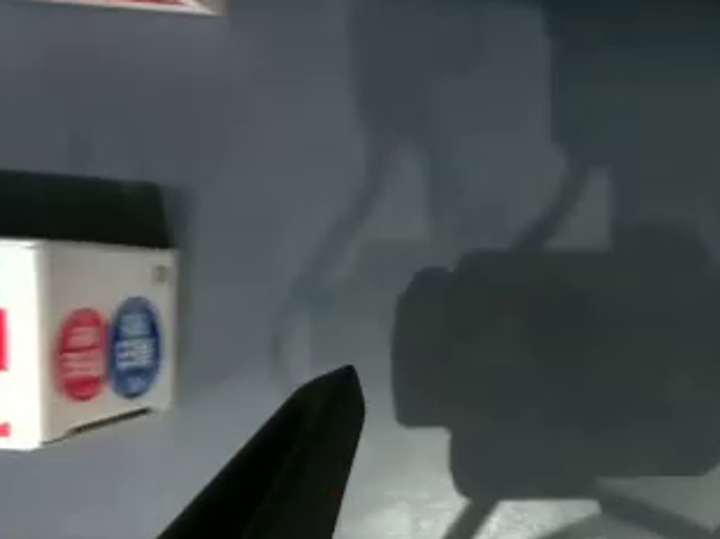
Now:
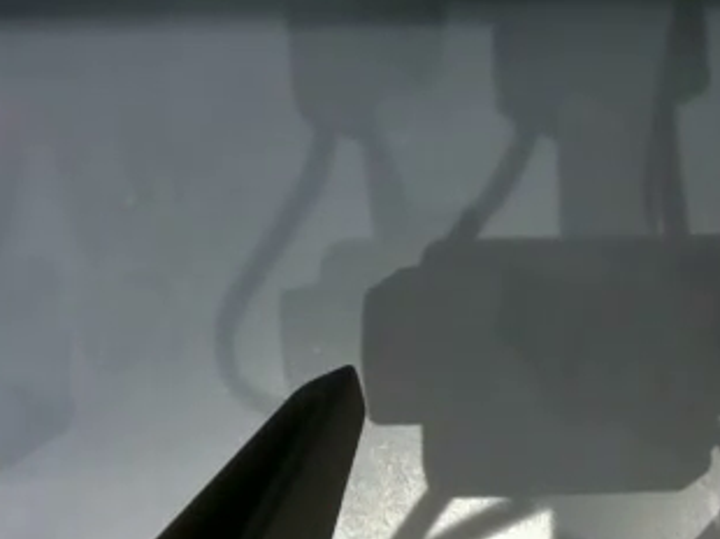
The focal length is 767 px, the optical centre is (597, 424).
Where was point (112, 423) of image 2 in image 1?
[302, 365]
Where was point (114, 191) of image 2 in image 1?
[338, 143]
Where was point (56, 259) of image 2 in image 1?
[274, 201]
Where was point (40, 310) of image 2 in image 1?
[251, 248]
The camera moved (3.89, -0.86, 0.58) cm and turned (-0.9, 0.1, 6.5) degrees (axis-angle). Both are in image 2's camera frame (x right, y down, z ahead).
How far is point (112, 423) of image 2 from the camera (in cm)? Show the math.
Match in image 1: (302, 365)
Lens distortion: small
Corrected for the turn = (302, 365) rotated by (0.9, -0.1, -6.5) degrees = (295, 387)
Parallax in x = 295 - 112 = 183 px
Pixels from centre = 295 - 597 = -302 px
Depth = (focal length * move right - pixels from centre * move ahead) / parallax = (767 * 3.89 - (-302) * 0.58) / 183 = (2983.63 - (-175.16)) / 183 = 3158.79 / 183 = 17.3 cm
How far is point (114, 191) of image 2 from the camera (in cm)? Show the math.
Match in image 1: (338, 143)
Lens distortion: small
Corrected for the turn = (338, 143) rotated by (0.9, -0.1, -6.5) degrees = (304, 161)
Parallax in x = 304 - 114 = 190 px
Pixels from centre = 304 - 597 = -293 px
Depth = (focal length * move right - pixels from centre * move ahead) / parallax = (767 * 3.89 - (-293) * 0.58) / 190 = (2983.63 - (-169.94)) / 190 = 3153.57 / 190 = 16.6 cm
